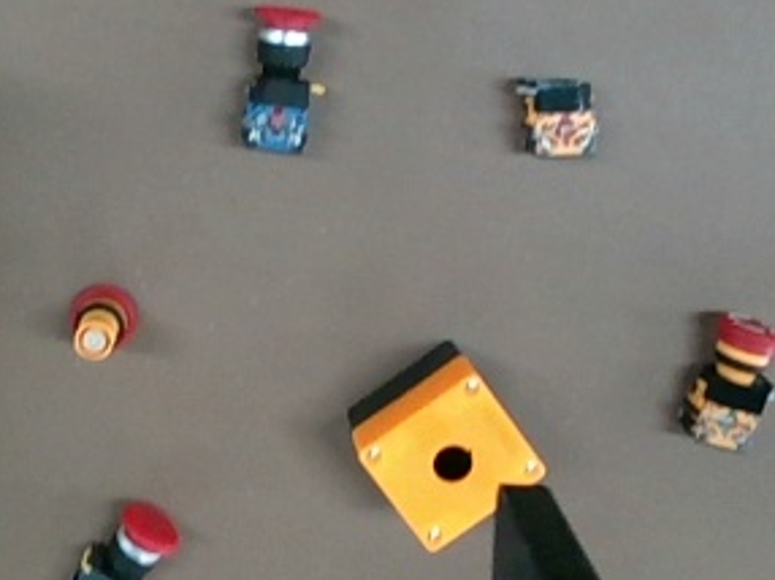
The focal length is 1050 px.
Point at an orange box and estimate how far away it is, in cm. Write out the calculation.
Pixel: (437, 440)
Edges: (380, 490), (499, 406)
Size in the image = sqrt((499 - 380)**2 + (490 - 406)**2) = 146 px
Real size ~ 7.9 cm
Depth = focal length * real size / size in the image = 1050 * 7.9 / 146 = 56.8 cm
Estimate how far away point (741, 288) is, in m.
0.623
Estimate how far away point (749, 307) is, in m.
0.625
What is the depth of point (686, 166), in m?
0.612
